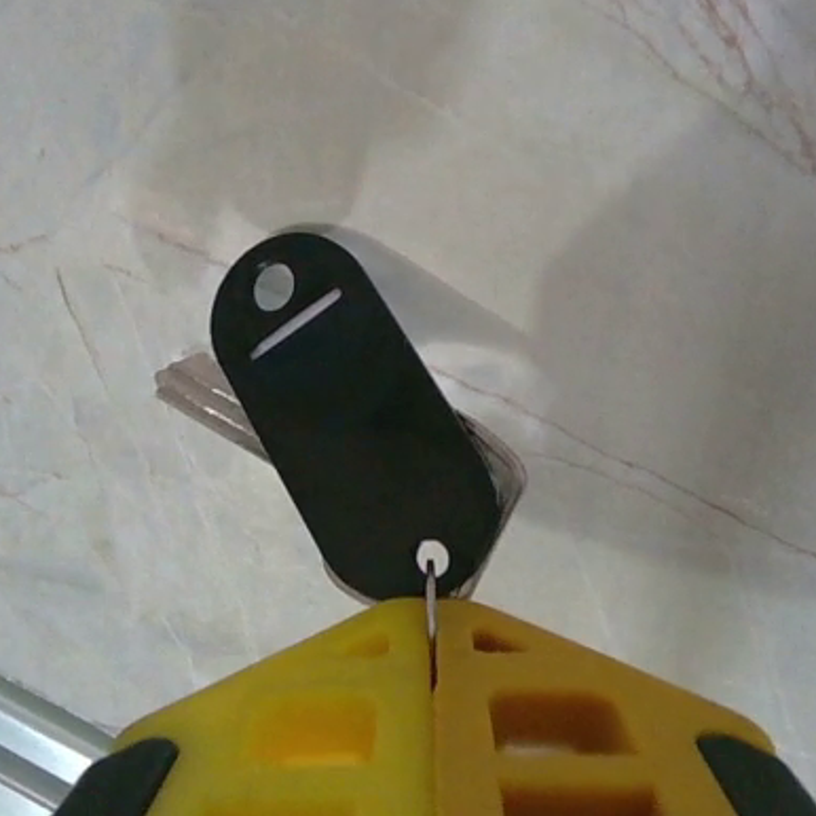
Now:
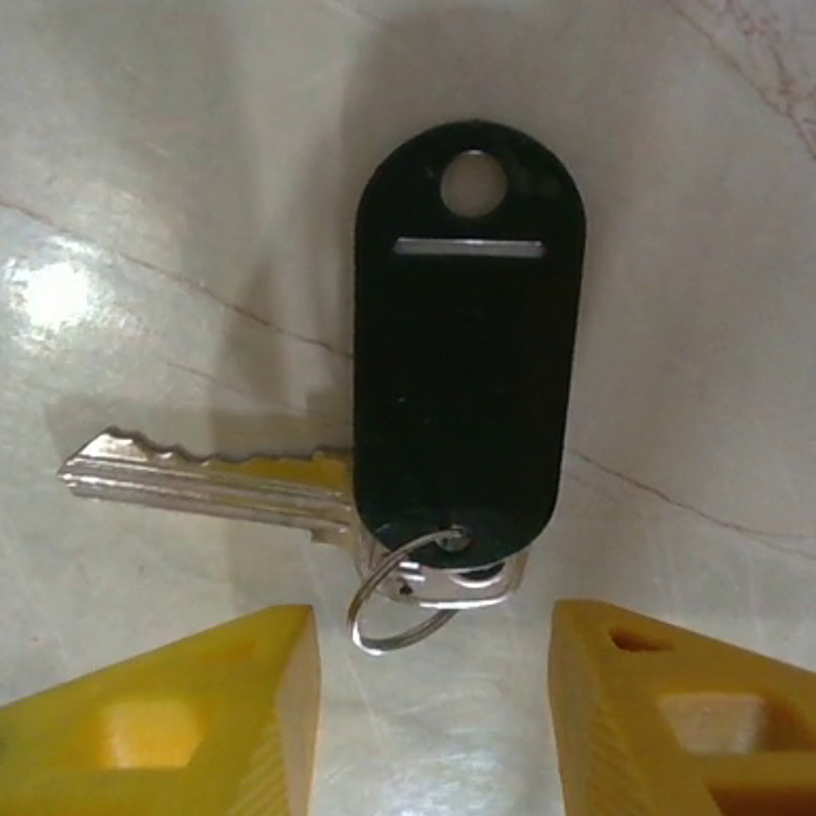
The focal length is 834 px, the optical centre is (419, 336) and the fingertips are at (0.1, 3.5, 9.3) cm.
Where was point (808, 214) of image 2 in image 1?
out of view
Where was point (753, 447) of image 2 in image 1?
out of view
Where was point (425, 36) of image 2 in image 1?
[503, 128]
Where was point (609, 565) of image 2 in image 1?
[694, 581]
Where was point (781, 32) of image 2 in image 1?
[798, 105]
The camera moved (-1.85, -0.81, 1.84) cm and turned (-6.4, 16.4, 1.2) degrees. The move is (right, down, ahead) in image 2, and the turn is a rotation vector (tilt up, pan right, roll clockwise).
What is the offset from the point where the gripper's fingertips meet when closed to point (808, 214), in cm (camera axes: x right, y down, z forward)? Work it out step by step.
Same point in image 1: out of view, so can't triangulate
Depth ≈ 8.1 cm
Right of the camera = (x - centre x) × depth / focal length = (808 - 419) × 8.1 / 834 = 3.8 cm
Down from the camera = (y - centre y) × depth / focal length = (214 - 336) × 8.1 / 834 = -1.2 cm
Offset = (right, down, depth) - fingertips = (3.8, -1.2, 8.1) - (0.1, 3.5, 9.3) = (3.7, -4.7, -1.2) cm
Would closing now pinch that exact spot? no
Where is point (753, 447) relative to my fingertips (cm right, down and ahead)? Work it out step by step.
Same point in image 1: out of view, so can't triangulate
Depth ≈ 9.2 cm
Right of the camera = (x - centre x) × depth / focal length = (753 - 419) × 9.2 / 834 = 3.7 cm
Down from the camera = (y - centre y) × depth / focal length = (447 - 336) × 9.2 / 834 = 1.2 cm
Offset = (right, down, depth) - fingertips = (3.7, 1.2, 9.2) - (0.1, 3.5, 9.3) = (3.6, -2.3, -0.1) cm
Would closing now pinch that exact spot? no
